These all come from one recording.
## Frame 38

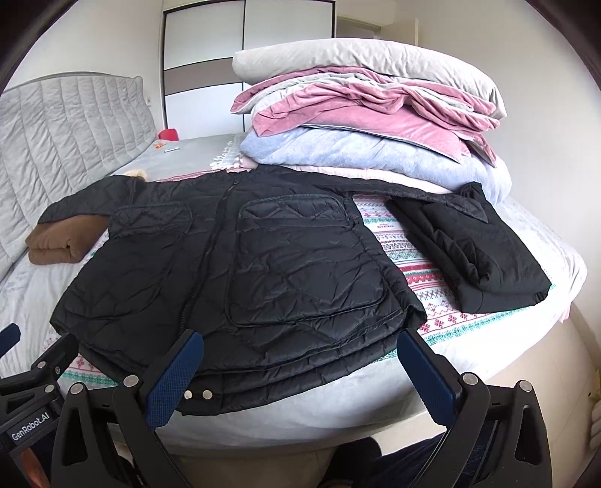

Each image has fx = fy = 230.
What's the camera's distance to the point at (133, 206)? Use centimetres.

It's 40.0 cm away.

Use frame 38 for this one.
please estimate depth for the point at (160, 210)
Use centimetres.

About 41.7 cm.

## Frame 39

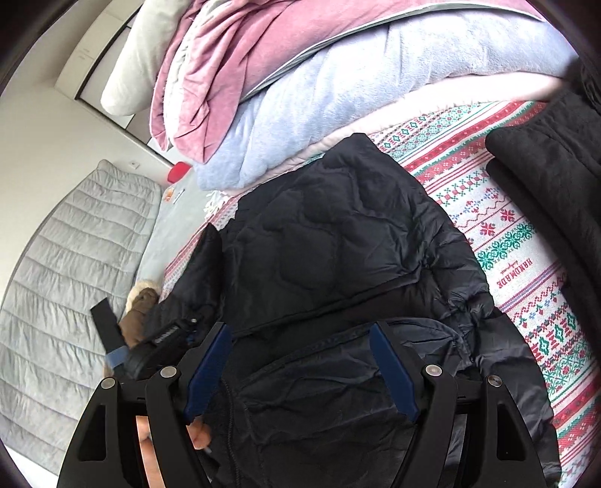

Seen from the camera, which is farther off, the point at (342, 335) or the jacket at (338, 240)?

the jacket at (338, 240)

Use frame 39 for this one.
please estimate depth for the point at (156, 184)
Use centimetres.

About 140.4 cm from the camera.

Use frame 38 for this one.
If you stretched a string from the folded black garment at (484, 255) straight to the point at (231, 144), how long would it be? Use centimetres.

Looks like 125.2 cm.

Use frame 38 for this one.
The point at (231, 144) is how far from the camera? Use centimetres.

Looks like 112.8 cm.

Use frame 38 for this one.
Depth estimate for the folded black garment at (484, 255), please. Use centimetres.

About 29.2 cm from the camera.

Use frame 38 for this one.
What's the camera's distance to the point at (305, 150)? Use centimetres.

I'd say 70.7 cm.

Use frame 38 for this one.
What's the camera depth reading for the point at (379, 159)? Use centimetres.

It's roughly 65.9 cm from the lens.

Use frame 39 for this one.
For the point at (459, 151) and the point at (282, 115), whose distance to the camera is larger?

That's the point at (282, 115).

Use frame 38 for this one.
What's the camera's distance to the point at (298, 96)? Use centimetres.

The camera is 60.2 cm from the point at (298, 96).

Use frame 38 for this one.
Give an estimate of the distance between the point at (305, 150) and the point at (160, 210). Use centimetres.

Around 49.7 cm.

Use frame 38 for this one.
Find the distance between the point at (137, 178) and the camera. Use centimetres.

Its depth is about 53.9 cm.

